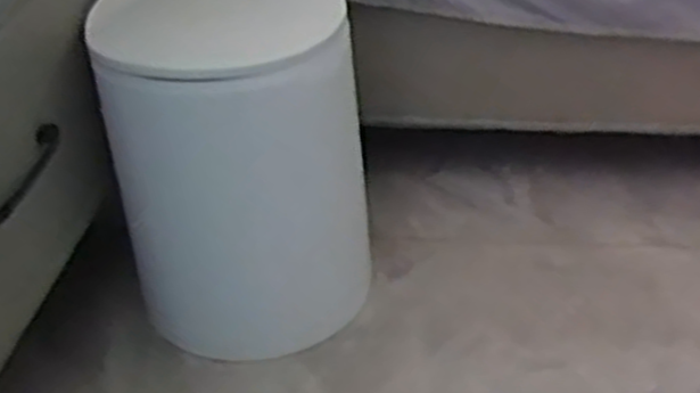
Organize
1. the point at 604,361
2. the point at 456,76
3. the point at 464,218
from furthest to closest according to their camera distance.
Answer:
1. the point at 464,218
2. the point at 456,76
3. the point at 604,361

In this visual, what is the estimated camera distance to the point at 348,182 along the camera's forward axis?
0.74 meters

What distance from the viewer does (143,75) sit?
1.974 feet

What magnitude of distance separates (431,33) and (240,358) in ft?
1.05

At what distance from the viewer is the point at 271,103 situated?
2.028ft

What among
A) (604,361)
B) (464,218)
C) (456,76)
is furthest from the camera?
(464,218)

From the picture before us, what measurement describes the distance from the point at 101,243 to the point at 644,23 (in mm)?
480

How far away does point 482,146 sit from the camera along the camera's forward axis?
3.255 ft

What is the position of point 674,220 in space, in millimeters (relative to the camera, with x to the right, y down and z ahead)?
(312, 23, 873)

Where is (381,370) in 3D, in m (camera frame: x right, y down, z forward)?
(0.025, 0.139, 0.724)

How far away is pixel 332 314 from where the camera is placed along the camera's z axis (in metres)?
0.78

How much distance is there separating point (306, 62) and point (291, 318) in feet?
0.75

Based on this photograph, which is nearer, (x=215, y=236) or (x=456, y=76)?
(x=215, y=236)

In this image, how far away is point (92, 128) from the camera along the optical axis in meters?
0.78

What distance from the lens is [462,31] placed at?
0.80m

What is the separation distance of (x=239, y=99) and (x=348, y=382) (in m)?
0.25

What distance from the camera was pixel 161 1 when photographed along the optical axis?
69.2 centimetres

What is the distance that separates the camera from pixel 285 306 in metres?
0.74

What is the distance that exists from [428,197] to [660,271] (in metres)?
0.24

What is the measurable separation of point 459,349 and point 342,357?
9.6 cm

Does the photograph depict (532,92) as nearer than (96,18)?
No

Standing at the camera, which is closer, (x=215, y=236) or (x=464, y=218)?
(x=215, y=236)

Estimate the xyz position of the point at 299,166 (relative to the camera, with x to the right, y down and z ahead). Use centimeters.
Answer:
(-3.7, -2.2, 68.0)
